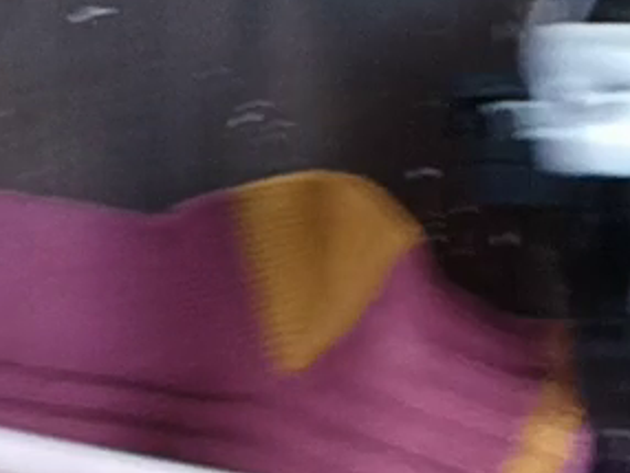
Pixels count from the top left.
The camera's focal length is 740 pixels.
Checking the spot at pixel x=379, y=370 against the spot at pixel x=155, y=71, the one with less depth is the spot at pixel x=379, y=370.
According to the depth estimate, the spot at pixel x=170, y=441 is 161mm from the camera.
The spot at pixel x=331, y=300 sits 174mm from the camera.
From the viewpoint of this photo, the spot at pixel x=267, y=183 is 188mm away.
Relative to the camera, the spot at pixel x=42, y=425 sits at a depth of 159mm.
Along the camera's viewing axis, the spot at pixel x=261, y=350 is 171mm out.
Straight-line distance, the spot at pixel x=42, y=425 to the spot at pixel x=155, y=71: 98mm.
